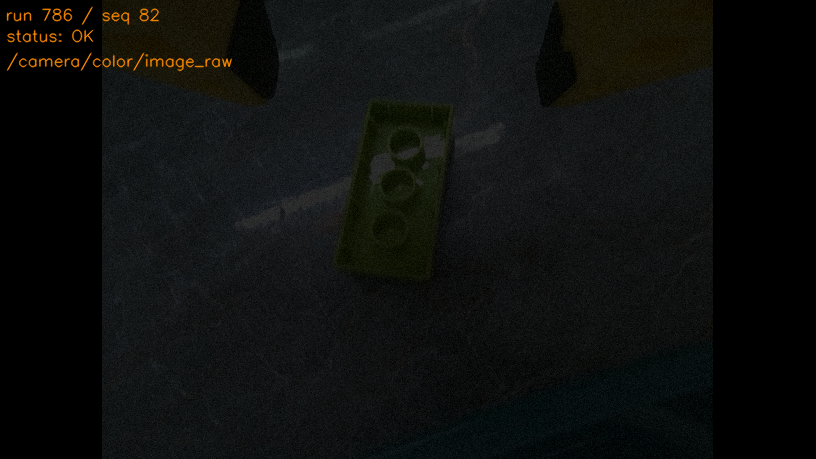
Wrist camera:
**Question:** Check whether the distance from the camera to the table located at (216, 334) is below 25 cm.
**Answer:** yes

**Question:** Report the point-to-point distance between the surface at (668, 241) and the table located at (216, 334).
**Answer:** approx. 15.9 cm

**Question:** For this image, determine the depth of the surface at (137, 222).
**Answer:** approx. 15.0 cm

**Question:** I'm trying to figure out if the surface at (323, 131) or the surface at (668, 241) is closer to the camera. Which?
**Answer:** the surface at (668, 241)

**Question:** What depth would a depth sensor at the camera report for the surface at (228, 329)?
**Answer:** approx. 13.3 cm

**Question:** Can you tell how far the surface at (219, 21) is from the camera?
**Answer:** approx. 6.7 cm

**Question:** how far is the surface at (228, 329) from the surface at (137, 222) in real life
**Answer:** approx. 6.2 cm

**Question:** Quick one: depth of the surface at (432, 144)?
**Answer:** approx. 13.6 cm

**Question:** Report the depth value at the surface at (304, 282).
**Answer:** approx. 13.5 cm

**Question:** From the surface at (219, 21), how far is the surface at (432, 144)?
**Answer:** approx. 8.1 cm

